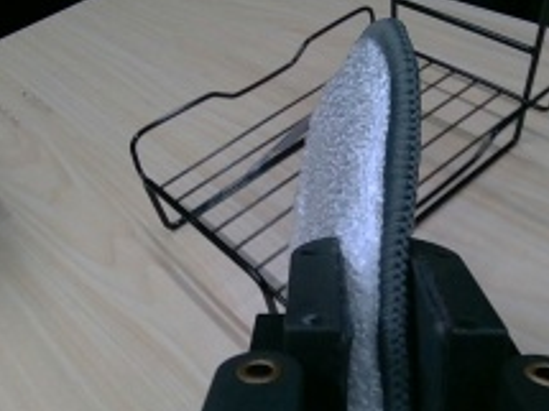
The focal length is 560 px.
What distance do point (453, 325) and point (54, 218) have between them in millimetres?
336

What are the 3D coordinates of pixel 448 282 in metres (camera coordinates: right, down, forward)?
(0.027, 0.012, 0.084)

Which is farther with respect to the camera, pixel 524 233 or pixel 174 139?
pixel 174 139

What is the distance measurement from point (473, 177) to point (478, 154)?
0.020 metres

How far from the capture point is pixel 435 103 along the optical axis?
38.3 centimetres

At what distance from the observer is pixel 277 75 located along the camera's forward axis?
0.441 meters

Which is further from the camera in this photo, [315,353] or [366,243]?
[366,243]

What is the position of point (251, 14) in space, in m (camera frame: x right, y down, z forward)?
(-0.020, -0.174, 0.523)

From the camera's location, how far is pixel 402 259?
93 mm

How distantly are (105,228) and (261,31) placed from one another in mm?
239

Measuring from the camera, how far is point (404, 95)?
11.7 cm

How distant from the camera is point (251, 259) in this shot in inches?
12.25

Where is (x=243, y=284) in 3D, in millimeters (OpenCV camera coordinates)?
(-16, 43, 299)

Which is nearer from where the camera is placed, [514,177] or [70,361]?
[70,361]

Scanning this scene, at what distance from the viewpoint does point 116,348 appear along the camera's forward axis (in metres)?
0.285

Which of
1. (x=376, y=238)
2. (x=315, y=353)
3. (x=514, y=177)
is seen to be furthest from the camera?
(x=514, y=177)

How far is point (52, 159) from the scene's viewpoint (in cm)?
41.1

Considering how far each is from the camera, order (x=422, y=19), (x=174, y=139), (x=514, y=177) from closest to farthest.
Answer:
(x=514, y=177)
(x=174, y=139)
(x=422, y=19)

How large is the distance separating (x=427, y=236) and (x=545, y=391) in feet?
0.803

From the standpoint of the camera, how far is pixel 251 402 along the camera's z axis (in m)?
0.063

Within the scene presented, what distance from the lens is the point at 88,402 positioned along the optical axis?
266mm

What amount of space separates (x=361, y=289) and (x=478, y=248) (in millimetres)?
216
